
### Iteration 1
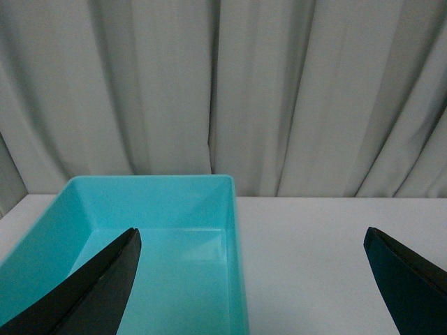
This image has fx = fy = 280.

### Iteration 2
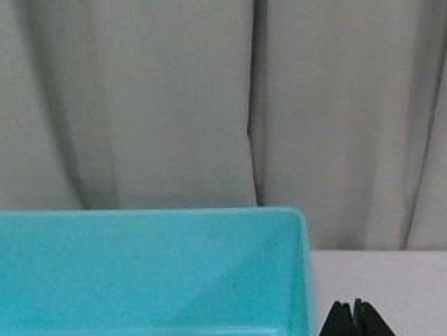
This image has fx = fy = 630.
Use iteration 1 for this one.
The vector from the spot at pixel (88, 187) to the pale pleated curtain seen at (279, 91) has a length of 12.6 inches.
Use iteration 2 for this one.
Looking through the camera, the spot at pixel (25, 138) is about 18.4 inches away.
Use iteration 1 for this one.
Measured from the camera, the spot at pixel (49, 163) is 19.2 inches away.
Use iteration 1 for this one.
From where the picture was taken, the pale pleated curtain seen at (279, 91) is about 16.5 inches away.
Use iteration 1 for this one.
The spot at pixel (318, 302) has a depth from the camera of 13.9 inches.
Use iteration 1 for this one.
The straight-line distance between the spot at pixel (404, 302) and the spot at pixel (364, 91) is 15.7 inches.
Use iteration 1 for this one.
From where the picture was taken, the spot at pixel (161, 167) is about 19.4 inches away.
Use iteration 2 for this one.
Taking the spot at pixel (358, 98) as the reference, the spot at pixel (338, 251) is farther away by 3.3 inches.
